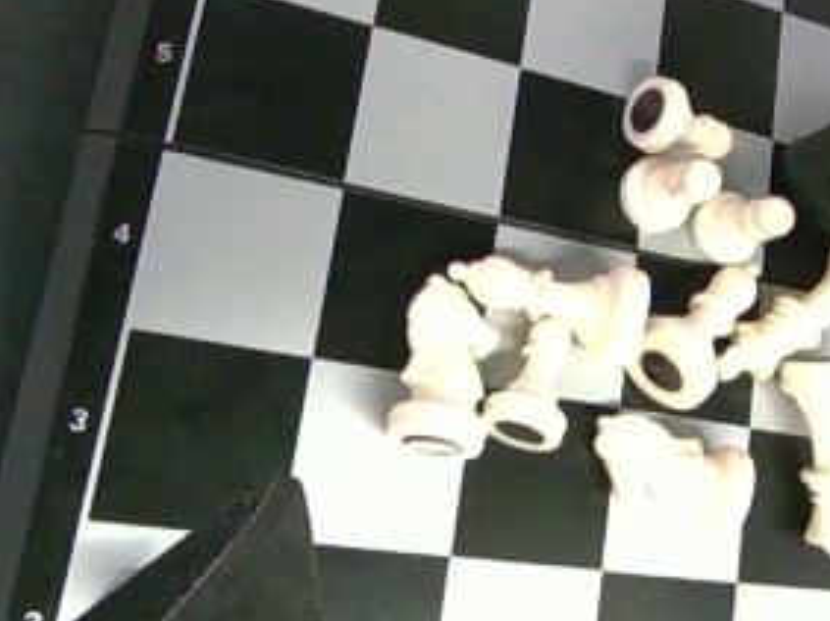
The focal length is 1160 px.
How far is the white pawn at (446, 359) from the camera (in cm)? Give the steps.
True size: about 3.0 cm
Edge pixels: (432, 455), (458, 289)
Apparent size = sqrt((458 - 432)^2 + (455 - 289)^2) = 168 px
Distance from the camera = focal length * true size / apparent size = 1160 * 3.0 / 168 = 20.7 cm
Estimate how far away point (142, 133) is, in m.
0.202
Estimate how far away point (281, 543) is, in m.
0.086
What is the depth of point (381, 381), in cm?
21.2
